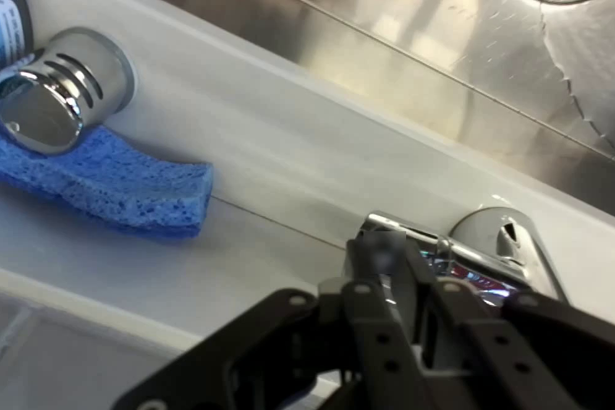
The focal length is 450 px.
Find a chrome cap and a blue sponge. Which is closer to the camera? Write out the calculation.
Chrome cap: pixel (63, 89), depth ≈ 19.9 cm
Blue sponge: pixel (102, 185), depth ≈ 22.0 cm
Comparison: 19.9 < 22.0
Answer: chrome cap
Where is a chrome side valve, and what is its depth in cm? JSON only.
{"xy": [479, 262], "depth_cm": 22.4}
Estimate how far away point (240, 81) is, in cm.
24.0
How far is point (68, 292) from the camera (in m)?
0.207
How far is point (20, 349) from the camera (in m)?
0.193
